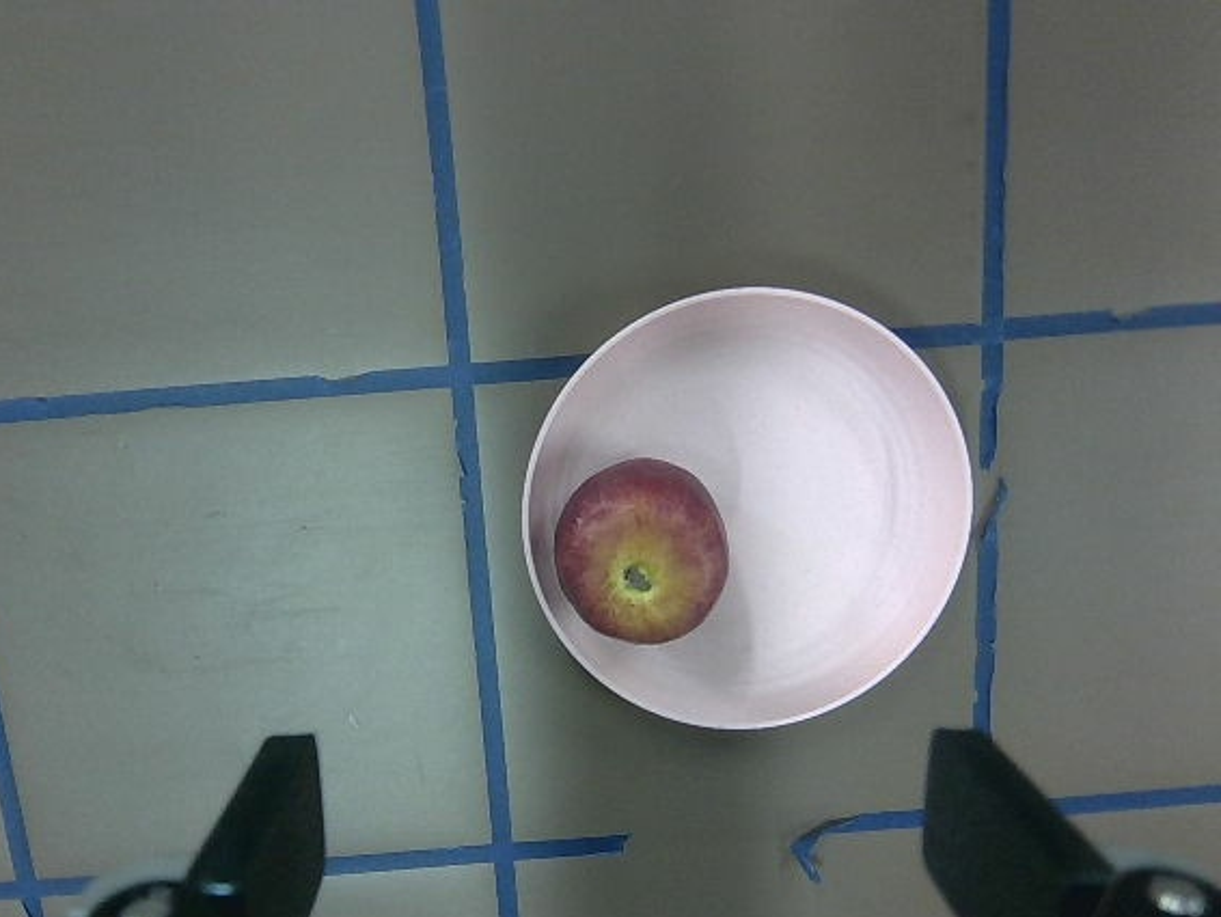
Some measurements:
When carrying the apple past obstacles, does the arm need less clearance than with the bowl seen at column 820, row 432? Format: JSON Answer: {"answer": "yes"}
With x growing to the right, is centre_x minus the bowl seen at column 820, row 432's x less than zero? Format: JSON Answer: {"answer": "yes"}
Should the camera pan right to bring the bowl seen at column 820, row 432 to the centre of the shot? Format: JSON Answer: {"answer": "yes"}
A case fits the bowl seen at column 820, row 432 snugly. Would there be room to spare if the apple were put in it instead? Format: JSON Answer: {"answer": "yes"}
